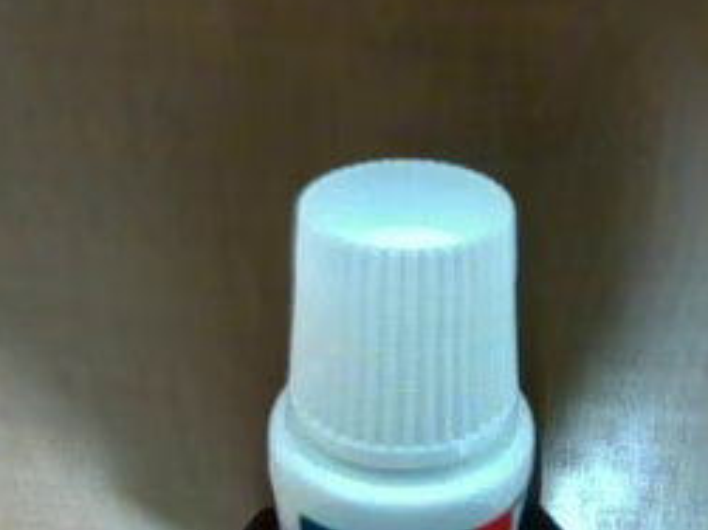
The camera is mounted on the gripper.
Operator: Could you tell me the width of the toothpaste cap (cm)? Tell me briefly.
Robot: Probably around 1.7 cm.
